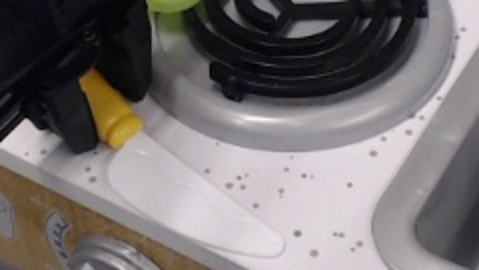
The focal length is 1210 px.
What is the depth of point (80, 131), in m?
0.45
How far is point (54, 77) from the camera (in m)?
0.43
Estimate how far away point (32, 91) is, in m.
0.43
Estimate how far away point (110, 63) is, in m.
0.48
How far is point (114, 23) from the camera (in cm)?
44.9
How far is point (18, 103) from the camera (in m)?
0.43
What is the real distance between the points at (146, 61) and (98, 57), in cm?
2.3
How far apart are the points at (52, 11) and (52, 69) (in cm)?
3.3
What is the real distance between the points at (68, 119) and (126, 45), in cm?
3.7
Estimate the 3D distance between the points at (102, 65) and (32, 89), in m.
0.06
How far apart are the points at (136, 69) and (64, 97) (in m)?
0.04
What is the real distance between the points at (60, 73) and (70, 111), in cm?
1.5
